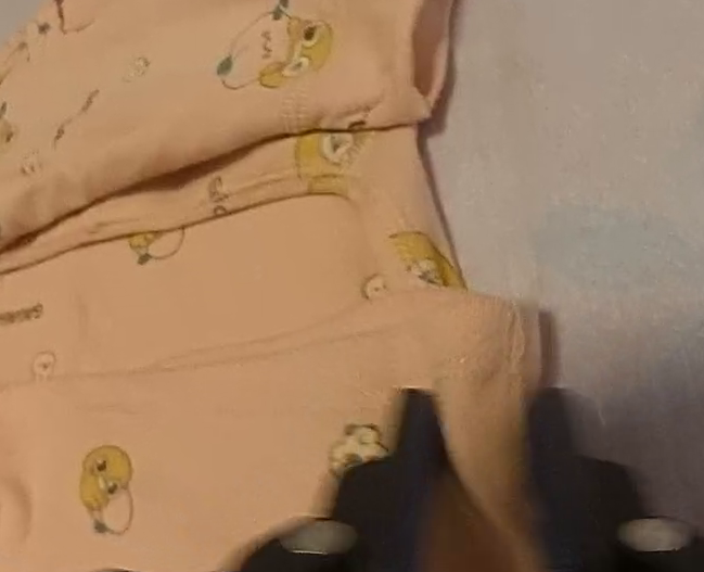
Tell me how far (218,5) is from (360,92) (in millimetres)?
103

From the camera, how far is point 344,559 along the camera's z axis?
7.9 centimetres

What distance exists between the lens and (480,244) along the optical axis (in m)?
0.151

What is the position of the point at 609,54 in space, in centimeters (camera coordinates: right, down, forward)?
(6.5, -6.0, 15.5)

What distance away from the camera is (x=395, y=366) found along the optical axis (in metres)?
0.142

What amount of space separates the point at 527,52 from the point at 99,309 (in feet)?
0.500

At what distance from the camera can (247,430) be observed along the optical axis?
0.158 metres

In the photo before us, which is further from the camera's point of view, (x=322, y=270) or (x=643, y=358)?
(x=322, y=270)

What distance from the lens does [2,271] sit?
24.8 centimetres

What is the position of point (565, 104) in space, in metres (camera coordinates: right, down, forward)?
(0.052, -0.045, 0.156)

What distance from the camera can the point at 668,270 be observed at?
0.416 ft

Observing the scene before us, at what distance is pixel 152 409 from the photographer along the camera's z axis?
17.6 centimetres

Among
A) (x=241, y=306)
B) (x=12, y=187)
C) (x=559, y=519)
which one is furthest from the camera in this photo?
(x=12, y=187)

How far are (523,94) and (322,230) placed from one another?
6.2 cm

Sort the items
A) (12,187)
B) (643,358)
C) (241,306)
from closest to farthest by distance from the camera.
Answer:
(643,358) < (241,306) < (12,187)

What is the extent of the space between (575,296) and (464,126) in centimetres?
5.8

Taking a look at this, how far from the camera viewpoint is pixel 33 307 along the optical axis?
228 mm

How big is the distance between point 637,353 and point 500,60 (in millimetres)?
91

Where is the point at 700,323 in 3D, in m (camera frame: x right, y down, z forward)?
(0.068, 0.008, 0.119)

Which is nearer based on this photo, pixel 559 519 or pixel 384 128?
pixel 559 519

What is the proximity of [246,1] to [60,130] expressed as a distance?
95 mm

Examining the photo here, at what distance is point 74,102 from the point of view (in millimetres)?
271

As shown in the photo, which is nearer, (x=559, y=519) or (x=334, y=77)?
(x=559, y=519)
